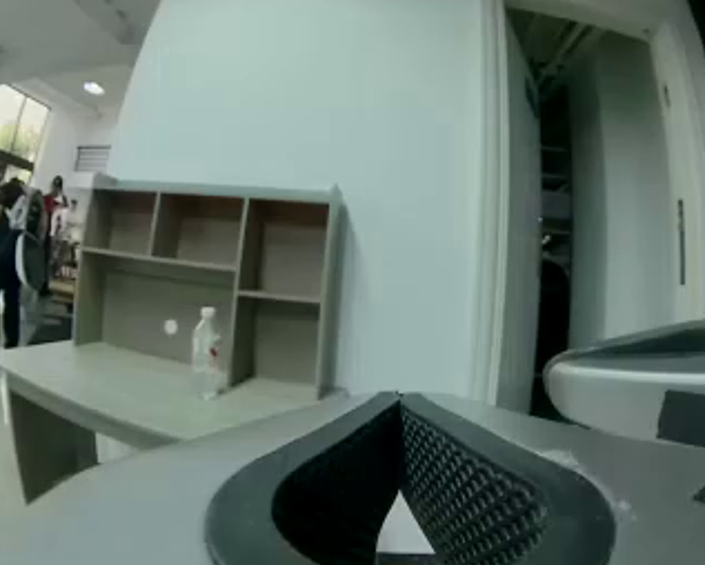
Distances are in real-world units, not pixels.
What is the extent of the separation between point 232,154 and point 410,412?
1002 mm

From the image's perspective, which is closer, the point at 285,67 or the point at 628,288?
the point at 285,67

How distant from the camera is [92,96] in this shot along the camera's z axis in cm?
265.8

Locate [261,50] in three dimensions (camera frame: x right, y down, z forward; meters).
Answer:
(-0.312, -0.734, 0.915)

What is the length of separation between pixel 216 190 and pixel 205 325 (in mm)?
365

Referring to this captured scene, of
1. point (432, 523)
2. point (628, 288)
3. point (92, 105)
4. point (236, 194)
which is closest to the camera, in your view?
point (432, 523)

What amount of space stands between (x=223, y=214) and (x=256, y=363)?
0.43 m

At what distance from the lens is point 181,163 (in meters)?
0.95

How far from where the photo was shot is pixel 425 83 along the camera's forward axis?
88.6 cm

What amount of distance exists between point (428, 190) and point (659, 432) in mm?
880

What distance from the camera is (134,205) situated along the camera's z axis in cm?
95.6

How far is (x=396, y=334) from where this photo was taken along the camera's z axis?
3.029 ft

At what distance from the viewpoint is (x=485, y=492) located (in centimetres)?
6.8

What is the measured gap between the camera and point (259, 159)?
927 mm

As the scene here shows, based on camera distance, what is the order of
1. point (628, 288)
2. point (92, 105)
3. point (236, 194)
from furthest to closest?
point (92, 105) → point (628, 288) → point (236, 194)

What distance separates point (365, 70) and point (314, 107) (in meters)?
0.20

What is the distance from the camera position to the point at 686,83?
921mm

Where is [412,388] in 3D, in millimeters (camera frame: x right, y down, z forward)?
(163, 298, 925)

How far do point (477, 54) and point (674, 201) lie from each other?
1208 millimetres

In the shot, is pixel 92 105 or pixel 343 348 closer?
pixel 343 348

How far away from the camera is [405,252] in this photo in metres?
0.91

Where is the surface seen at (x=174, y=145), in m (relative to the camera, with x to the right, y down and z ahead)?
(-0.568, -0.411, 0.946)
